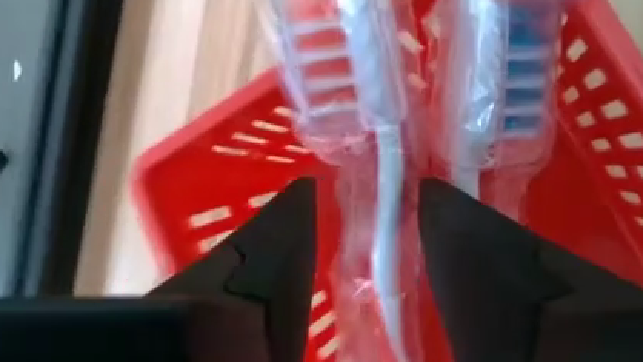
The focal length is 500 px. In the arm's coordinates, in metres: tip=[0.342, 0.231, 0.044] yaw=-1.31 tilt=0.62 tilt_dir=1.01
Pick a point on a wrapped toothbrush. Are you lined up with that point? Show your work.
Wrapped toothbrush: at (345, 67)
Spot straight below the gripper: (371, 204)
Error right in the picture ≈ 0.004 m
Error up in the picture ≈ 0.027 m
Picture right, in the arm's axes = (cos(yaw), sin(yaw)) = (cos(-1.31), sin(-1.31)) = (0.258, -0.966)
Picture up, in the arm's axes = (-sin(yaw), cos(yaw)) = (0.966, 0.258)
Move = error right * picture right + error up * picture up = 0.004 * (0.258, -0.966) + 0.027 * (0.966, 0.258) = (0.027, 0.003) m
New position = tip + move = (0.342, 0.231) + (0.027, 0.003) = (0.369, 0.234) m
Distance to move = sqrt(0.027^2 + 0.003^2) = 0.027 m
Lined up (within 0.02 m)? 0.027 >= 0.02, so no
